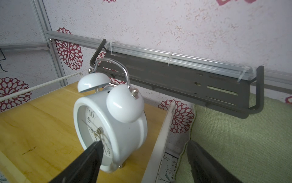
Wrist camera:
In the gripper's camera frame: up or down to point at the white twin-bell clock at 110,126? up
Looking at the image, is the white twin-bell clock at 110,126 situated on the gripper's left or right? left
